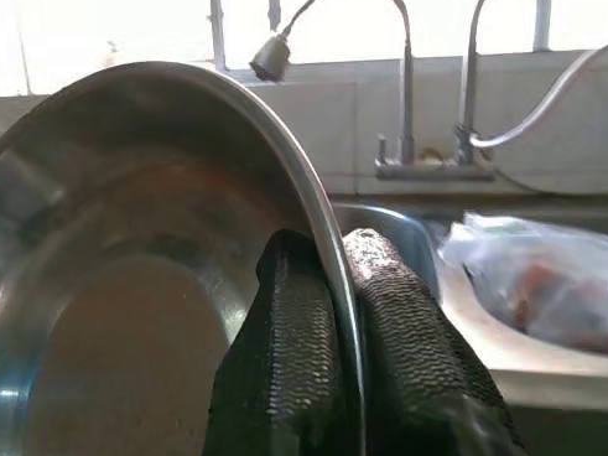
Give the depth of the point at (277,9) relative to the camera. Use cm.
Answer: 87.4 centimeters
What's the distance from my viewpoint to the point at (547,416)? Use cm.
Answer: 30.1 centimeters
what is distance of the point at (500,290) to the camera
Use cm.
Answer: 48.3 centimeters
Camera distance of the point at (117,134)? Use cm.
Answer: 14.9 centimeters
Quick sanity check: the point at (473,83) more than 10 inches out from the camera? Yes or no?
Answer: yes
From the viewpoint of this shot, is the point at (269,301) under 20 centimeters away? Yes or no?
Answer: yes
